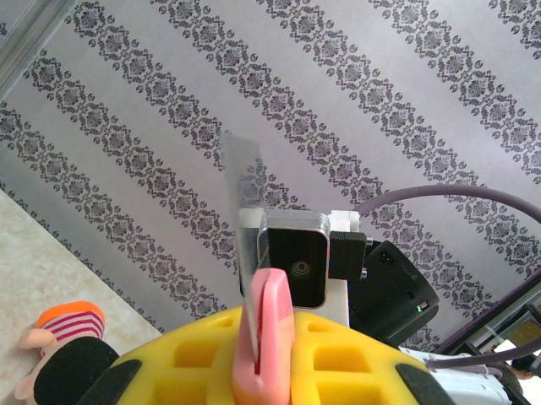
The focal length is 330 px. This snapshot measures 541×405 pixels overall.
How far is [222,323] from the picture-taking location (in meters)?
0.082

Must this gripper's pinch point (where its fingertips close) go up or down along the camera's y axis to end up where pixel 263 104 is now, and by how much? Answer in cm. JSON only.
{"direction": "up", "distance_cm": 22.3}

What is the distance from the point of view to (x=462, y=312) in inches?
26.73

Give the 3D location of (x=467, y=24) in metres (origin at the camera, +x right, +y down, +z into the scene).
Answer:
(0.354, -0.315, 0.573)

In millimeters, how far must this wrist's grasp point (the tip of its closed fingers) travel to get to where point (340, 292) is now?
81

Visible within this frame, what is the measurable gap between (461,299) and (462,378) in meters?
0.371

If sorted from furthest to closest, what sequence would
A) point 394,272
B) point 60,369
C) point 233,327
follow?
point 60,369
point 394,272
point 233,327

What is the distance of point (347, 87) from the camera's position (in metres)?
0.605

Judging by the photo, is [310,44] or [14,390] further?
[310,44]

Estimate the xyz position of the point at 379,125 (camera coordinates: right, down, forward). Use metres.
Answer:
(0.212, -0.149, 0.614)

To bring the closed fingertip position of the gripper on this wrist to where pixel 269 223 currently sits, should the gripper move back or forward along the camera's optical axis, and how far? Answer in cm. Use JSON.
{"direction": "forward", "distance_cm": 6.4}

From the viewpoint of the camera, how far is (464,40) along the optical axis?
0.578m

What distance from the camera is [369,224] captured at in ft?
2.133

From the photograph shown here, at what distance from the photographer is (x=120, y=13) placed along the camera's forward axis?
23.85 inches

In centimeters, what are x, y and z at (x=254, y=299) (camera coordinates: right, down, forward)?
(-0.2, 1.9, 6.6)

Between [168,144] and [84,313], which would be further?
[168,144]

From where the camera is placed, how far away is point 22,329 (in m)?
0.449

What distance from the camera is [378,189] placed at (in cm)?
63.7

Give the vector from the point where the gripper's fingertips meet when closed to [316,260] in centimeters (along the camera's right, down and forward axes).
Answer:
(2.3, -0.8, 6.2)

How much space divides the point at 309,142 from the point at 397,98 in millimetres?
177

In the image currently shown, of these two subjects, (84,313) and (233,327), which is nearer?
(233,327)

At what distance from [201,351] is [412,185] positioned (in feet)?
2.088

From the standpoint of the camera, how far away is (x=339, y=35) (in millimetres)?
589

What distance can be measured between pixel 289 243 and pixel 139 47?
60.8cm

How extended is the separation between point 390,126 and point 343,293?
523 millimetres

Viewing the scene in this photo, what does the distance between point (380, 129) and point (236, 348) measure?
0.618 metres

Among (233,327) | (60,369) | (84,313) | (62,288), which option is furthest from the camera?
(62,288)
